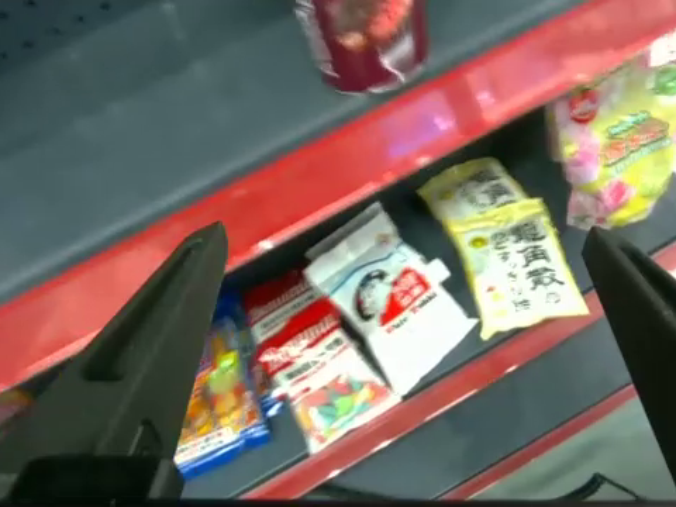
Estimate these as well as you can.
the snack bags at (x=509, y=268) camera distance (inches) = 23
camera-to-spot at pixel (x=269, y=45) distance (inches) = 13
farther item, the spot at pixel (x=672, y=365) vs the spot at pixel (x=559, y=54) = spot at pixel (x=559, y=54)
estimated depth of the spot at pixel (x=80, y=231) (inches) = 10
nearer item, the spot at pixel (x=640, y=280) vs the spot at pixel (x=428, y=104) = spot at pixel (x=640, y=280)
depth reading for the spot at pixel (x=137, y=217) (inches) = 10
